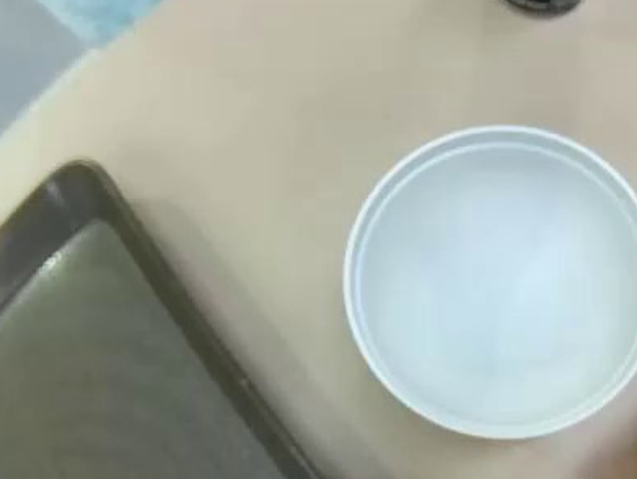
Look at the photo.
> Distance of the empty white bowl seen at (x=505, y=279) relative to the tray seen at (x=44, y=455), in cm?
About 23.6cm.
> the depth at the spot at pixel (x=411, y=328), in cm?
It's about 23.8cm away.
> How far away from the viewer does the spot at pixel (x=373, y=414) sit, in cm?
23.5cm from the camera.
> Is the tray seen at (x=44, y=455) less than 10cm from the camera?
No.
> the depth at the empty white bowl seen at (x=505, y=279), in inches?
Close to 9.3in.
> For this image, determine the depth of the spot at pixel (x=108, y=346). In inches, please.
About 10.7in from the camera.
